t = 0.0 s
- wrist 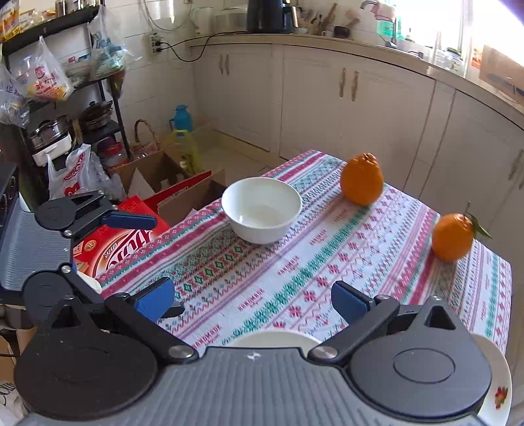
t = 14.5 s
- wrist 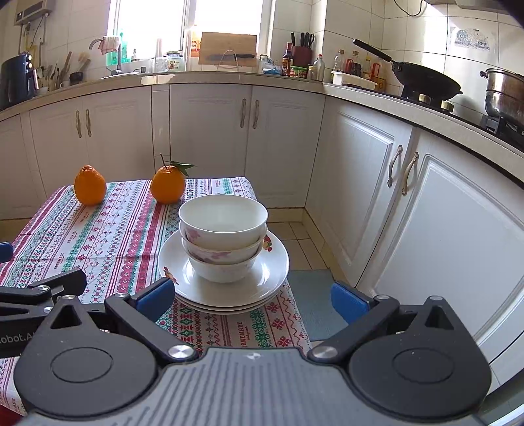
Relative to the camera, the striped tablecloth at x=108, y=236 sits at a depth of 16.0 in.
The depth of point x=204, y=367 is 1.9 in.
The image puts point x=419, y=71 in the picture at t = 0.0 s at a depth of 23.9 in.
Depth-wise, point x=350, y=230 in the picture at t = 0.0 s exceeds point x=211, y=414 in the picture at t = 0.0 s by 13.2 in.
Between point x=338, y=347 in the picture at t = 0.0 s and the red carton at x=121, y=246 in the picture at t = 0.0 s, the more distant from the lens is the red carton at x=121, y=246 in the picture at t = 0.0 s.
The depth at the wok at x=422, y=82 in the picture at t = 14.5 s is 24.4 in.
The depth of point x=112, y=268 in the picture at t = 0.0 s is 12.3 in.
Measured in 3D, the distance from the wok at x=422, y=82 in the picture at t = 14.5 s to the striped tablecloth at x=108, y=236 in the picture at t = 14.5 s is 42.3 in.
